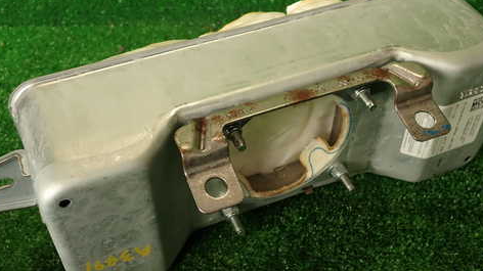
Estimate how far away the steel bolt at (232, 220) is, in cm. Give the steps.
Endpoints: (229, 207), (238, 235)
Physical span ≈ 2.2 cm
Apparent span = √((238 - 229)² + (235 - 207)²) = 29 px
Focal length ≈ 570 px
Distance = focal length · physical span / apparent span = 570 · 2.2 / 29 = 43.2 cm
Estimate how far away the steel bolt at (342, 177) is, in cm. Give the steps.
Endpoints: (331, 165), (354, 189)
Physical span ≈ 2.6 cm
Apparent span = √((354 - 331)² + (189 - 165)²) = 33 px
Distance = focal length · physical span / apparent span = 570 · 2.6 / 33 = 44.9 cm
